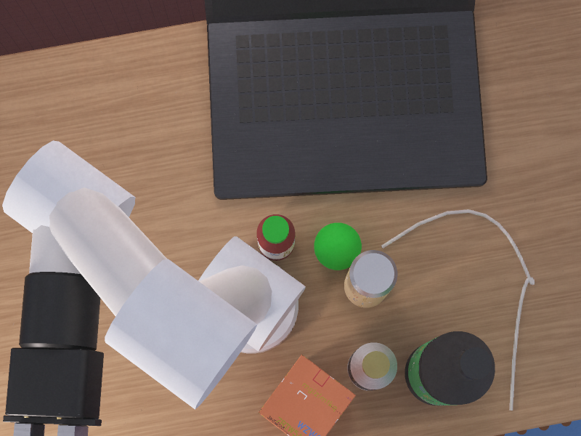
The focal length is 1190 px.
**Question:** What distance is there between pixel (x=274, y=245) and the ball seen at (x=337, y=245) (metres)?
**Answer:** 0.08

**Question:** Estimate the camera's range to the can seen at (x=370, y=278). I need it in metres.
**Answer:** 1.31

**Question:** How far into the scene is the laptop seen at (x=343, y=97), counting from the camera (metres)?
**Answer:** 1.46

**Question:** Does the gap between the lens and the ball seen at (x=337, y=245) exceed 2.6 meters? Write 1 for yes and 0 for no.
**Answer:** 0

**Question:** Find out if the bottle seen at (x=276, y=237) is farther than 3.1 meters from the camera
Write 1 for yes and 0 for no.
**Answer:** 0

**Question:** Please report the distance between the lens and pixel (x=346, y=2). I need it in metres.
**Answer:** 1.46

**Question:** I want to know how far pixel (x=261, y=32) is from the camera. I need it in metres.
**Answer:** 1.48

